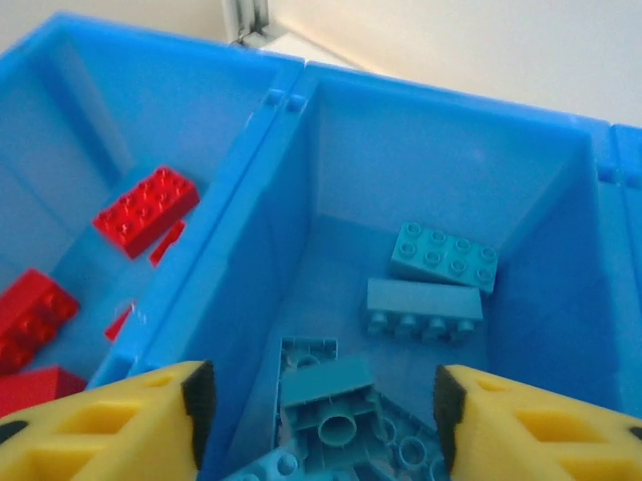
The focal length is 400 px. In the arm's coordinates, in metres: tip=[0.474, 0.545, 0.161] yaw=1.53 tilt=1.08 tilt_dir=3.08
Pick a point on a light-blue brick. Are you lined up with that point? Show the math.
Light-blue brick: pixel (331, 386)
Going straight down, the gripper lands at: (318, 419)
Error right in the picture ≈ 0.004 m
Error up in the picture ≈ 0.009 m
Picture right, in the arm's axes = (cos(yaw), sin(yaw)) = (cos(1.53), sin(1.53)) = (0.041, 0.999)
Picture up, in the arm's axes = (-sin(yaw), cos(yaw)) = (-0.999, 0.041)
Move = error right * picture right + error up * picture up = 0.004 * (0.041, 0.999) + 0.009 * (-0.999, 0.041) = (-0.009, 0.004) m
Target = tip + move = (0.474, 0.545) + (-0.009, 0.004) = (0.465, 0.549) m
Distance to move = sqrt((-0.009)^2 + 0.004^2) = 0.010 m
Lined up (within 0.02 m)? 0.010 < 0.02, so yes
